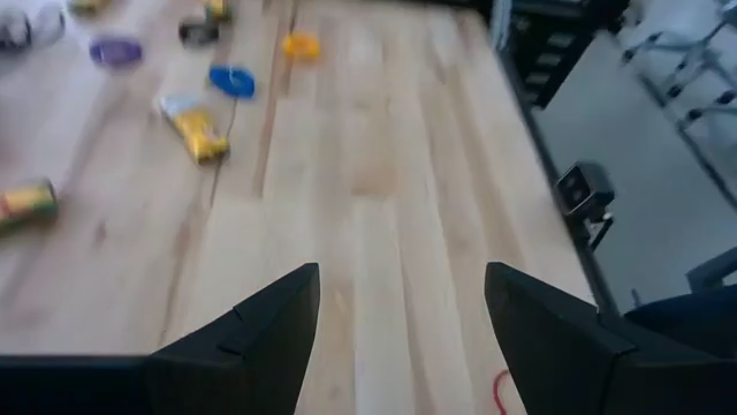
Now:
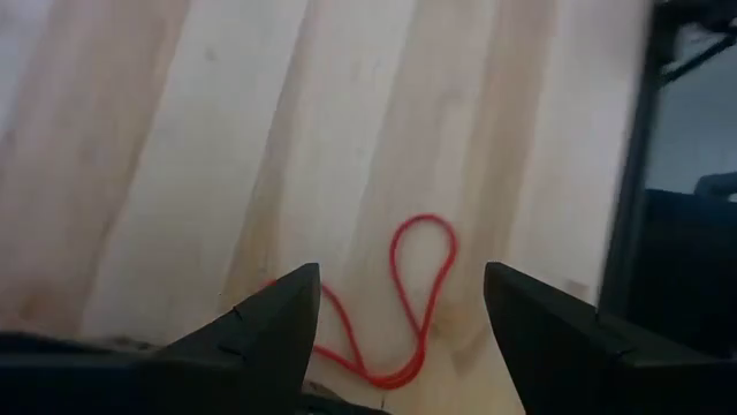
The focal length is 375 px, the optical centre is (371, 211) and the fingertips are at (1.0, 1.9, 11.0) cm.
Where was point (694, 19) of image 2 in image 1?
[586, 216]
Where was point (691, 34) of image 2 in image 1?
[590, 224]
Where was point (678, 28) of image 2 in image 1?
[583, 222]
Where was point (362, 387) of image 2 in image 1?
out of view
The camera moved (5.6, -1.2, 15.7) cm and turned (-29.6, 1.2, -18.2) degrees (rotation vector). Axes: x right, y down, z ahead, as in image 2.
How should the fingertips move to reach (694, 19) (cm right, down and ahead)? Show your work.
Same point in image 1: (586, 216)
Lens distortion: small
With the camera's turn undone = (586, 216) rotated by (29.6, -1.2, 18.2) degrees = (612, 87)
Shift in x = 612 - 694 = -82 px
Pixels from centre = 612 - 371 = 241 px
Depth = (focal length * move right - pixels from centre * move ahead) / shift = (375 * 5.6 - 241 * 15.7) / (-82) = (2100 - 3783.7) / (-82) = -1683.7 / (-82) = 20.5 cm
Right of the camera ≈ 17.9 cm
Down from the camera ≈ -10.6 cm
From the fingertips = (right, down, depth) - fingertips = (17.9, -10.6, 20.5) - (1.0, 1.9, 11.0) = (16.9, -12.5, 9.5) cm
Is that point where the fingertips would close? no
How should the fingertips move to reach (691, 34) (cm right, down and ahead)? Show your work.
Same point in image 1: (590, 224)
Lens distortion: small
With the camera's turn undone = (590, 224) rotated by (29.6, -1.2, 18.2) degrees = (611, 96)
Shift in x = 611 - 691 = -80 px
Pixels from centre = 611 - 371 = 240 px
Depth = (focal length * move right - pixels from centre * move ahead) / shift = (375 * 5.6 - 240 * 15.7) / (-80) = (2100 - 3768) / (-80) = -1668 / (-80) = 20.9 cm
Right of the camera ≈ 18.1 cm
Down from the camera ≈ -10.0 cm
From the fingertips = (right, down, depth) - fingertips = (18.1, -10.0, 20.9) - (1.0, 1.9, 11.0) = (17.1, -11.9, 9.9) cm
Is that point where the fingertips would close? no
